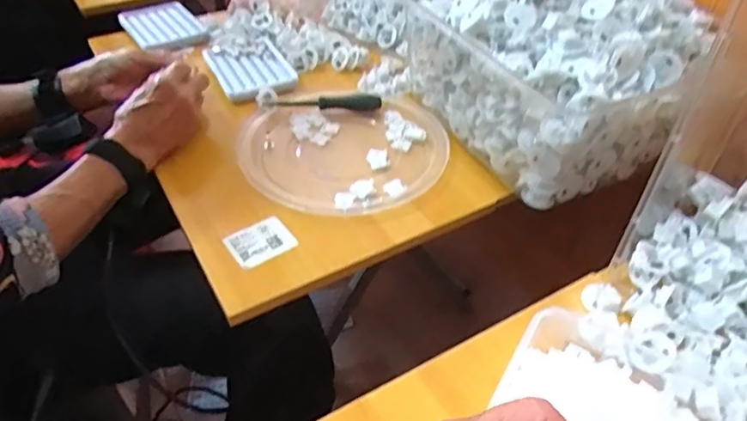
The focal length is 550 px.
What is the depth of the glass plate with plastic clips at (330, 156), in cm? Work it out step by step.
Endpoints: (237, 164), (450, 148)
Actual span ≈ 24.4 cm
Span in pixels = √((450 − 237)² + (164 − 148)²) = 214 px
Depth = focal length × actual span ÷ span in pixels = 550 × 24.4 ÷ 214 = 62.7 cm
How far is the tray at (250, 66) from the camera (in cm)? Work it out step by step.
Endpoints: (202, 52), (298, 79)
Actual span ≈ 13.5 cm
Span in pixels = √((298 − 202)² + (79 − 52)²) = 100 px
Depth = focal length × actual span ÷ span in pixels = 550 × 13.5 ÷ 100 = 74.2 cm
